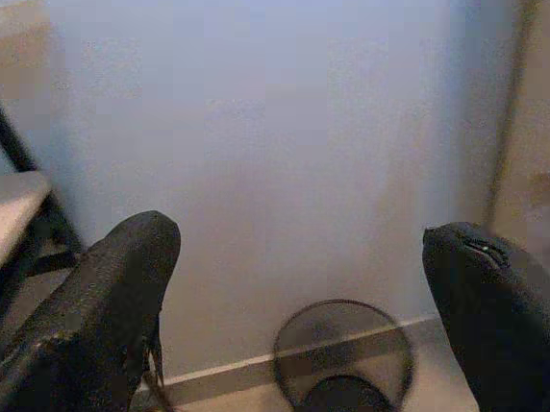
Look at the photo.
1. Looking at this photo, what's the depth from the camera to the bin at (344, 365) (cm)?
around 89 cm
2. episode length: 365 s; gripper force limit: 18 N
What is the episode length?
365 s
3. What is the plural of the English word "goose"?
Geese
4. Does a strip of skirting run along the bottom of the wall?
Yes, it does
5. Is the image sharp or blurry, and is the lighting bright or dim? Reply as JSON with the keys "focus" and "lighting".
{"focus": "blurry", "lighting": "dim"}
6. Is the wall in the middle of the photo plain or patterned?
Plain, with faint smudges
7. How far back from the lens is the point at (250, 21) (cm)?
around 49 cm
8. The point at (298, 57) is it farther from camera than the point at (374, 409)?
no
